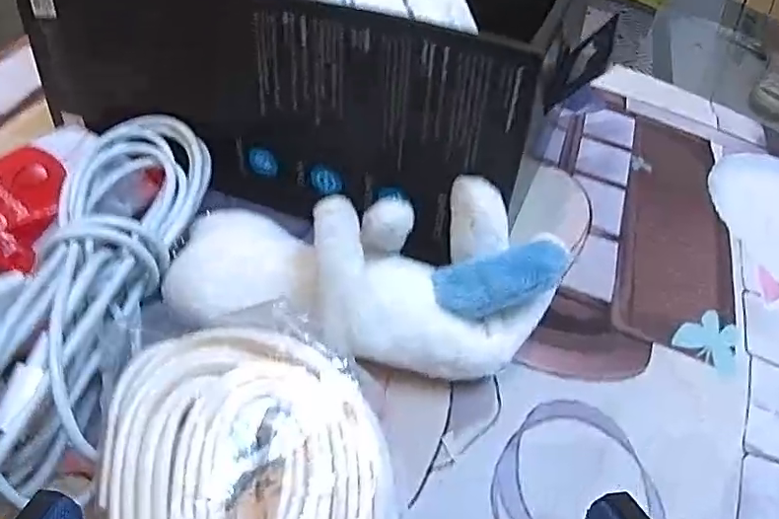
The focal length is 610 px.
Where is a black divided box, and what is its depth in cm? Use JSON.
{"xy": [308, 100], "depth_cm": 15.3}
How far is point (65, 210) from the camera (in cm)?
15.6
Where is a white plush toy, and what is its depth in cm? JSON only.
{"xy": [456, 322], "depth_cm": 14.0}
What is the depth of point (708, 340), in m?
0.160
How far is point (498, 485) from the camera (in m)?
0.134
